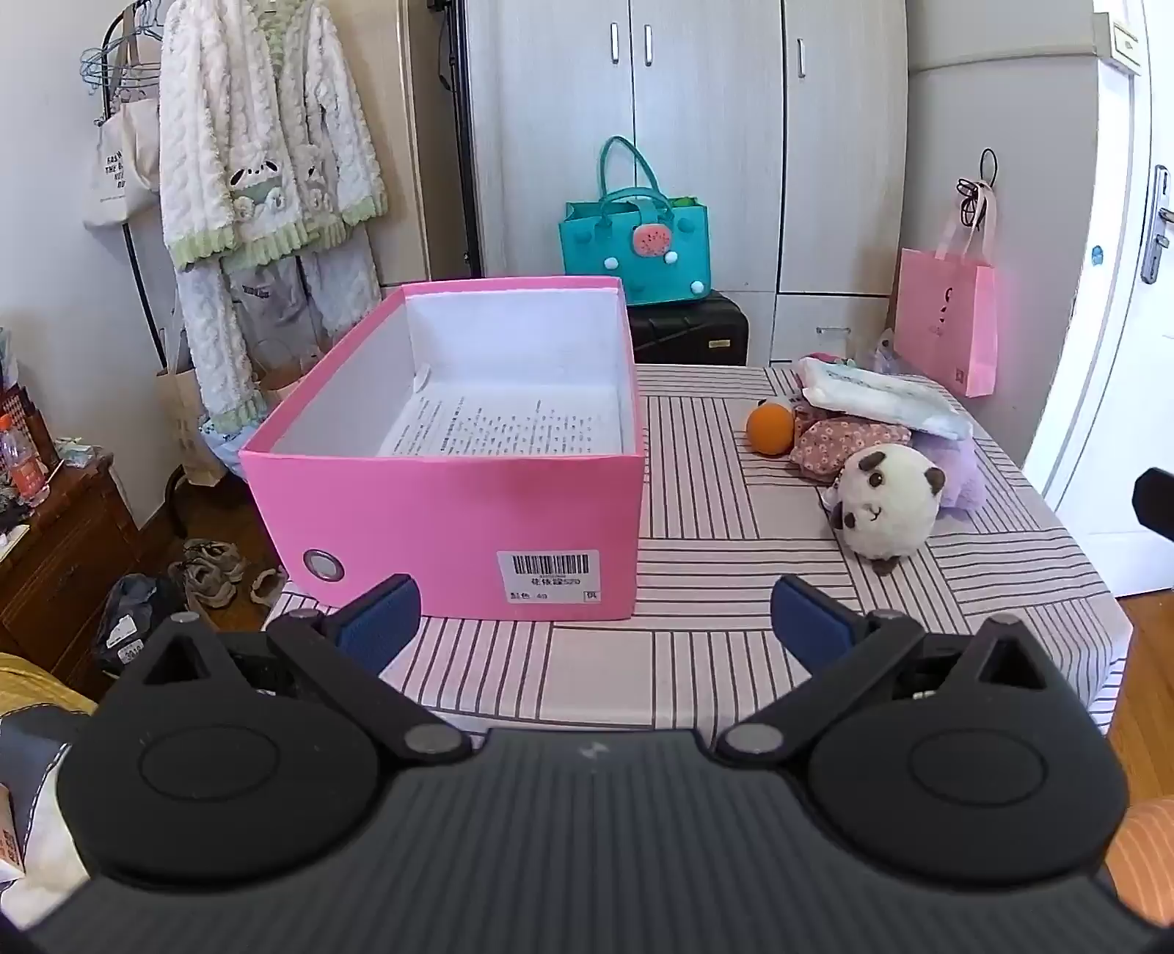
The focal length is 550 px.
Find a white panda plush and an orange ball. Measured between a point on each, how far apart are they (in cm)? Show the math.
White panda plush: at (890, 488), depth ~ 28.2 cm
Orange ball: at (772, 422), depth ~ 40.7 cm
Difference across the image ~ 5.5 cm
Depth difference = 40.7 - 28.2 = 12.5 cm
Total distance = sqrt(difference across the image**2 + depth difference**2) = sqrt(5.5**2 + 12.5**2) = 13.7 cm
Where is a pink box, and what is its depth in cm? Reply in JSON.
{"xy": [462, 488], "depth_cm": 23.9}
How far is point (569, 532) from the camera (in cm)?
25.4
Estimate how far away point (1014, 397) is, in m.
0.795
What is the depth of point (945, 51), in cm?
79.2
